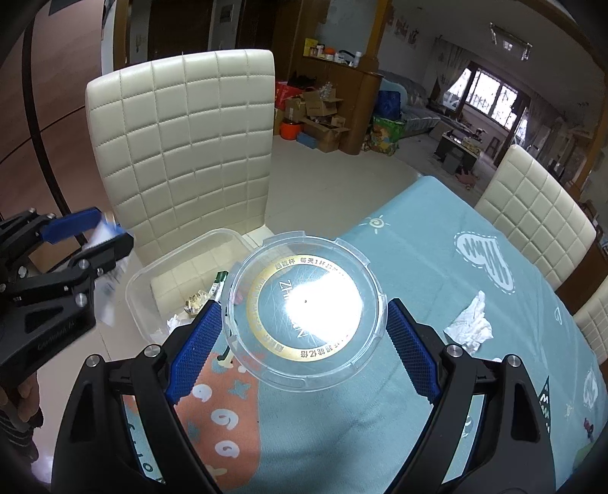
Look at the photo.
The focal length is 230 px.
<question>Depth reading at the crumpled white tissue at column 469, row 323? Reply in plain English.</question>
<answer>About 213 millimetres.</answer>
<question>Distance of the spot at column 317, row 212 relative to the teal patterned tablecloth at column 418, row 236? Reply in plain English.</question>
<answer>Looks like 1193 millimetres.</answer>
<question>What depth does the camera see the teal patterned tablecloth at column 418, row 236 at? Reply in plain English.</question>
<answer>The camera is 335 millimetres from the teal patterned tablecloth at column 418, row 236.</answer>
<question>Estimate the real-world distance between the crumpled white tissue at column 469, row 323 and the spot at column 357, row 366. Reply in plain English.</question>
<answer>That's roughly 207 millimetres.</answer>
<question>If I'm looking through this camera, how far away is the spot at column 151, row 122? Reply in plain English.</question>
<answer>Maybe 311 millimetres.</answer>
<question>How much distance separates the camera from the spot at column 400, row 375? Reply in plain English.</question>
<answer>192 millimetres from the camera.</answer>
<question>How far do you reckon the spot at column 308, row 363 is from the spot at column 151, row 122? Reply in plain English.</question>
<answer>It's about 441 millimetres.</answer>
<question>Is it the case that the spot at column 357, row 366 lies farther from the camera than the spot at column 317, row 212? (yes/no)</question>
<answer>No</answer>
